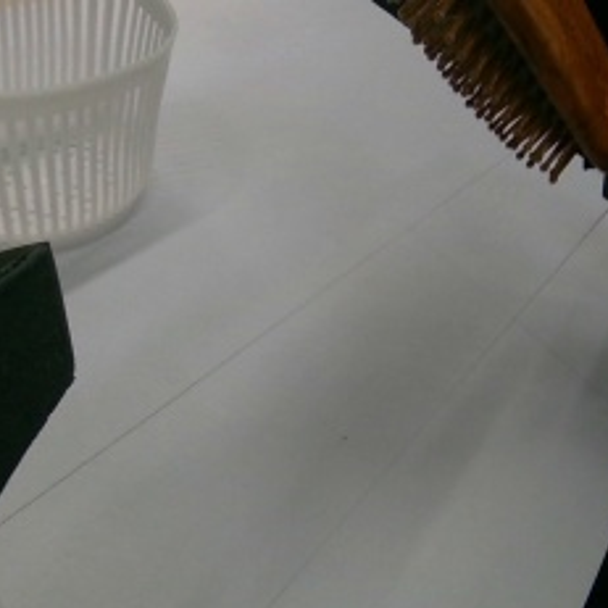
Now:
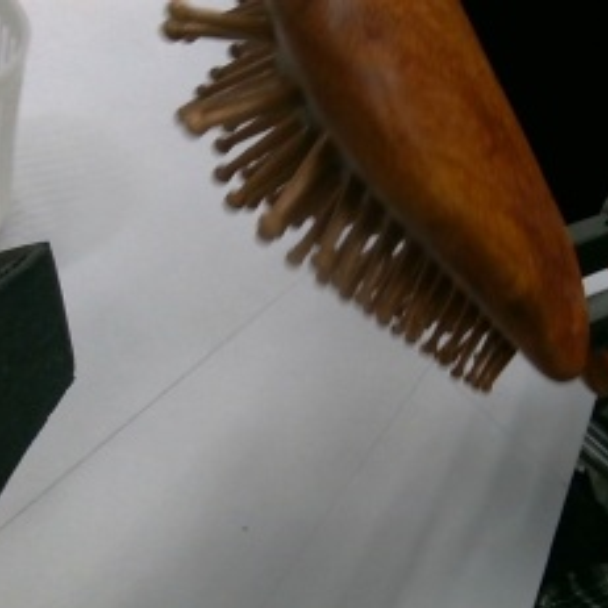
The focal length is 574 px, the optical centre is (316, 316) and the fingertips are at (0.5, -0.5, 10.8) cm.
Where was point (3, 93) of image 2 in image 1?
[151, 76]
